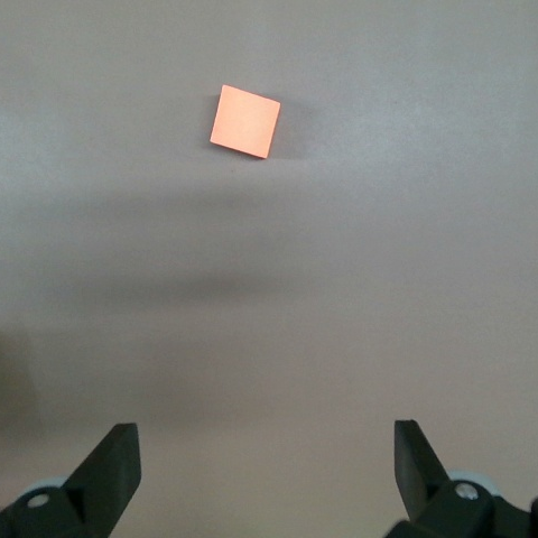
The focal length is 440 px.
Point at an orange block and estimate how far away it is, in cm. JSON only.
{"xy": [244, 122], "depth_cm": 45.4}
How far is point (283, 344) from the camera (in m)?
0.577
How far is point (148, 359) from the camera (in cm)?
58.3
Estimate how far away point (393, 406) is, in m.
0.597
